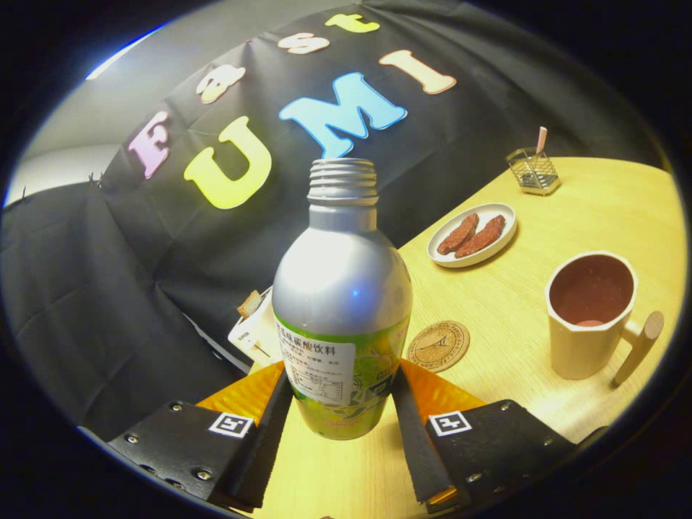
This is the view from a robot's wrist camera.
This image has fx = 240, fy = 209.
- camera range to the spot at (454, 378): 22.3 cm
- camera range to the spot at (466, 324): 28.8 cm
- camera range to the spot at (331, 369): 9.0 cm
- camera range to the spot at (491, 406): 6.5 cm
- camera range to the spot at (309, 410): 11.1 cm
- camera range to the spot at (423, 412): 7.8 cm
